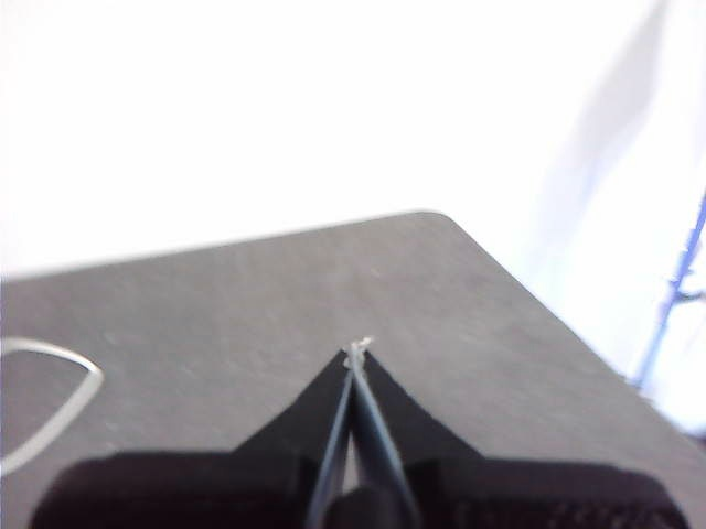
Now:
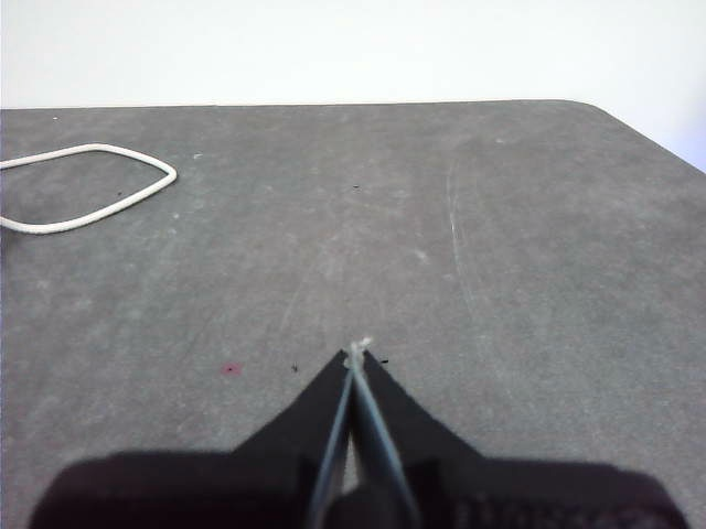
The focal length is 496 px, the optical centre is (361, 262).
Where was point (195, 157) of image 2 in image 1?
[110, 339]
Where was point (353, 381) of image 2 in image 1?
on the gripper
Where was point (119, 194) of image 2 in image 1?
[50, 406]
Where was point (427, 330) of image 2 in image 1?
hidden
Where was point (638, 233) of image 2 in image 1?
[482, 369]
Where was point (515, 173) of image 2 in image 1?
[390, 314]
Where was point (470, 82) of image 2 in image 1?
[343, 210]
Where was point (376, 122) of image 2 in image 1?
[269, 263]
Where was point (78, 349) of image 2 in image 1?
out of view
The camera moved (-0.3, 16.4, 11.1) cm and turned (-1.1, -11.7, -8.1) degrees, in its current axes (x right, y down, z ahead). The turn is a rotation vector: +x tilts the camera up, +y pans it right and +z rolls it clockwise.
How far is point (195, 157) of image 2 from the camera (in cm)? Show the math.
Match in image 1: (110, 339)
Lens distortion: small
With the camera's turn undone = (110, 339) rotated by (1.1, 11.7, 8.1) degrees = (220, 297)
Parallax in y = 297 - 157 = 140 px
Pixels from centre = 297 - 262 = 35 px
Depth = (focal length * move down - pixels from centre * move ahead) / parallax = (496 * 16.4 - 35 * 11.1) / 140 = (8134.4 - 388.5) / 140 = 7745.9 / 140 = 55.3 cm
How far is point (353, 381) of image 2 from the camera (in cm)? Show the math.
Match in image 1: it moves with the camera, so can't triangulate
Depth ~ 11.0 cm
